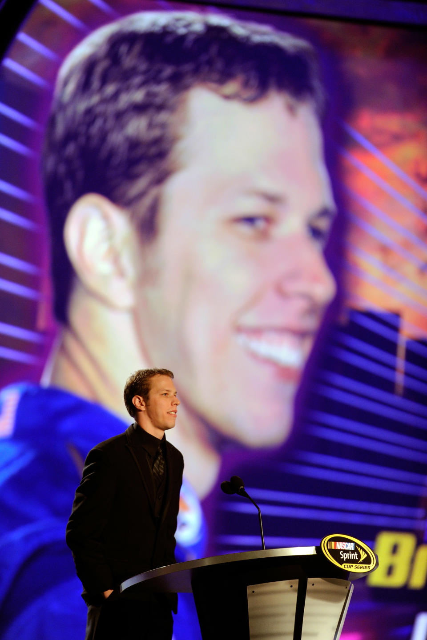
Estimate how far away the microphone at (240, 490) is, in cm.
1259.9
